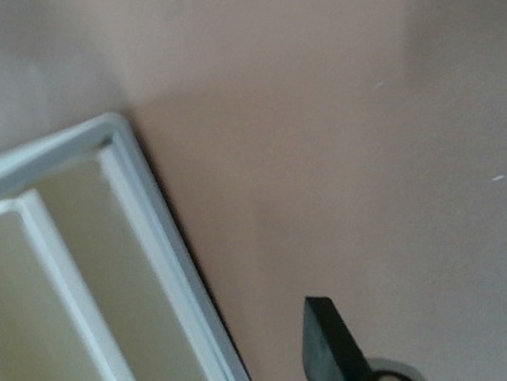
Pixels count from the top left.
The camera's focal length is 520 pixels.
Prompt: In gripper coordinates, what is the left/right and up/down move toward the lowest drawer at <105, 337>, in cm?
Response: 4.0 centimeters left, 8.8 centimeters down

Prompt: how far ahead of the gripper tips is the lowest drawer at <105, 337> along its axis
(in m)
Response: approx. 0.167 meters

